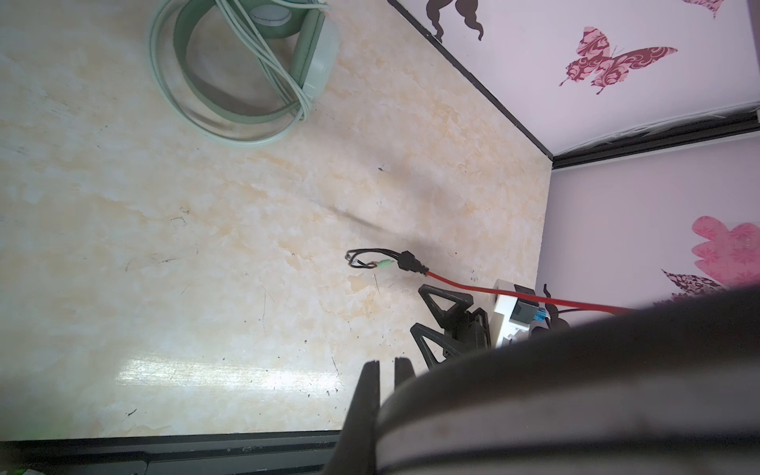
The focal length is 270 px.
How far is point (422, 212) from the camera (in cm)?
53.6
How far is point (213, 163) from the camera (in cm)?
34.5
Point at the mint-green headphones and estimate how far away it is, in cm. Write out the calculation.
Position in the image: (310, 75)
Edges: (153, 72), (329, 72)
Apparent span = 329 - 153 = 176 px
Actual span: about 20.7 cm
Depth = focal length * actual span / apparent span = 270 * 20.7 / 176 = 31.8 cm
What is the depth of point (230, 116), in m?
0.348
